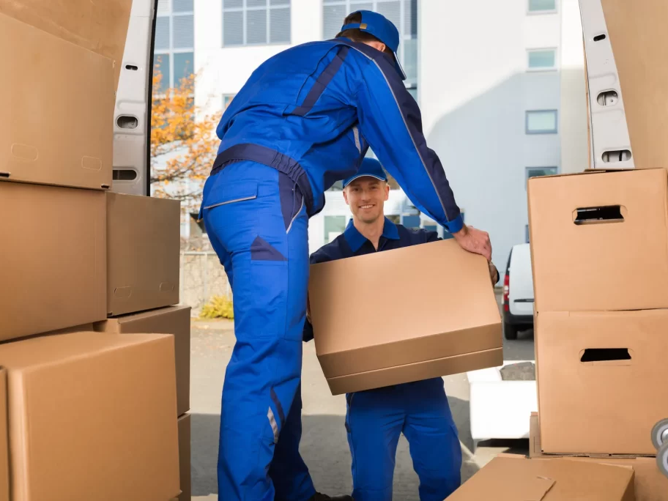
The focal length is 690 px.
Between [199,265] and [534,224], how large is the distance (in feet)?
23.7

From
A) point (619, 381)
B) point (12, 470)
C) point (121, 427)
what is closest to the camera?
point (12, 470)

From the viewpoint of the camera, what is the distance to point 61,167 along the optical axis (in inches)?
59.2

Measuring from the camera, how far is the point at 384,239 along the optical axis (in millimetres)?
2253

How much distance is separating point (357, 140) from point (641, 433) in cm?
95

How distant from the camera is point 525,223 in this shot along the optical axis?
415 inches

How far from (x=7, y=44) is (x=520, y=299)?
19.6 ft

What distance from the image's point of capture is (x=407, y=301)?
1.71m

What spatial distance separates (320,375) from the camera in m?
5.52

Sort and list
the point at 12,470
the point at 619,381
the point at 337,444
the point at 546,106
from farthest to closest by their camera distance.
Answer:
1. the point at 546,106
2. the point at 337,444
3. the point at 619,381
4. the point at 12,470

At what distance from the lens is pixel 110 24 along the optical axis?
225cm

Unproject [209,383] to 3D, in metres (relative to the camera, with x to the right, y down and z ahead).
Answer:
(-0.94, 1.00, 5.20)

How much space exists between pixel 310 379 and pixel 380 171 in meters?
3.27

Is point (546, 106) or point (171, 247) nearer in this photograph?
point (171, 247)

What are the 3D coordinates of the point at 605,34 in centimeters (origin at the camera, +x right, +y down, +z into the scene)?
(82, -65, 210)

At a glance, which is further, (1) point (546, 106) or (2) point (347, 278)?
(1) point (546, 106)

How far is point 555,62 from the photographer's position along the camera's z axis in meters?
10.6

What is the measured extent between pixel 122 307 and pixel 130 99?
86 cm

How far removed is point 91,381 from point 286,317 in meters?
0.53

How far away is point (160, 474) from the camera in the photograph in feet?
4.02

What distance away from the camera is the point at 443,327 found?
1.66 metres

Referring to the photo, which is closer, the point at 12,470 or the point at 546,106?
the point at 12,470

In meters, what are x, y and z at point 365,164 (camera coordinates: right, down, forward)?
(0.10, -0.29, 2.31)
